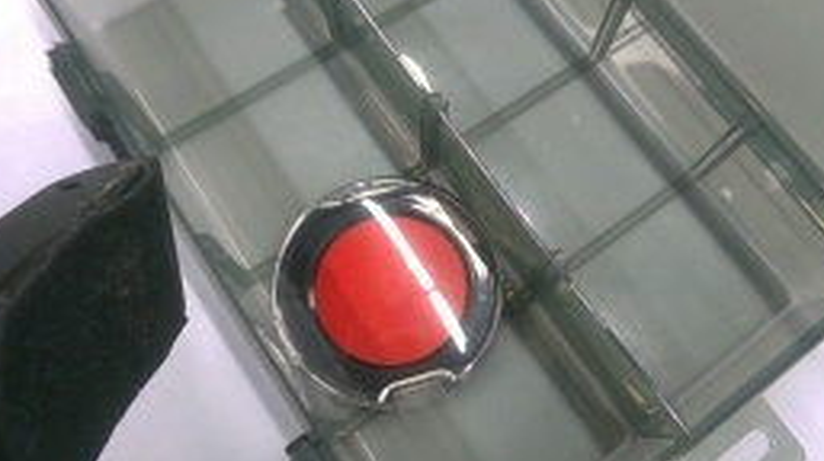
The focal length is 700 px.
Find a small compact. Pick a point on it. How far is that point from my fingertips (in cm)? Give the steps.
Where the fingertips would meet: pixel (528, 232), depth ≈ 11.2 cm
Small compact: pixel (386, 299), depth ≈ 18.4 cm
Ahead = object depth - fingertip depth = 18.4 - 11.2 = 7.2 cm
Right of the fingertips ≈ -3.2 cm
Down from the fingertips ≈ 2.2 cm
Distance = √(ahead² + right² + down²) = √(7.2² + (-3.2)² + 2.2²) = 8.2 cm
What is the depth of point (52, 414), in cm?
6.1
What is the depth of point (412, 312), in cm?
18.4
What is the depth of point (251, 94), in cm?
21.0
